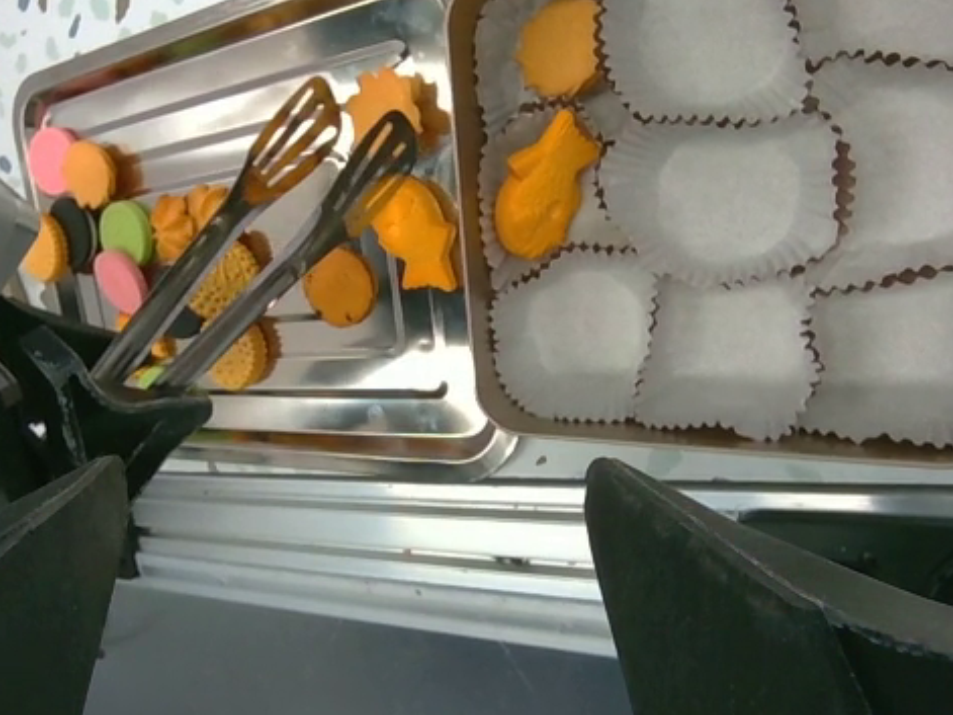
Using the orange cookie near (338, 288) as the origin, is the silver tray near (375, 400) up or down along the image's vertical axis?
Answer: down
Is the orange cookie right or left of the gripper's fingertips from this viewpoint?
Answer: left
